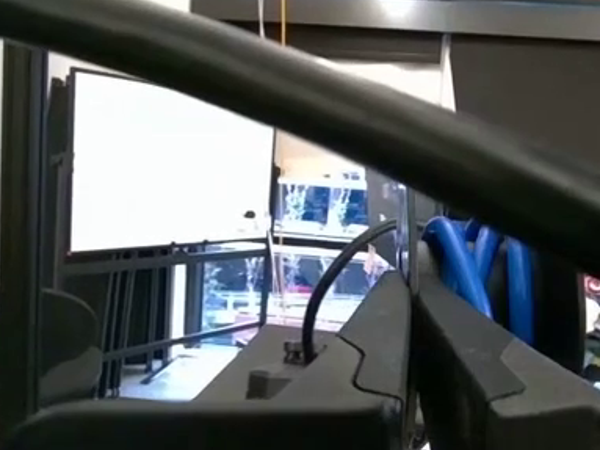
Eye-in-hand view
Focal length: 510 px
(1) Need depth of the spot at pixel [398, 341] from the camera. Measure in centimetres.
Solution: 7.2
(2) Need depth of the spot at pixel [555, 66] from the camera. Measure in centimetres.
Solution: 314.9
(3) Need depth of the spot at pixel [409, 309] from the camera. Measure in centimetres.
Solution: 8.4
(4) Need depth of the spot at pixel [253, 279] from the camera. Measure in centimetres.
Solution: 359.2
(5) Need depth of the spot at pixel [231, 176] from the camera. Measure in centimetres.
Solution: 335.9
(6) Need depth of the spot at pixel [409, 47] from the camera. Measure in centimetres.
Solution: 336.6
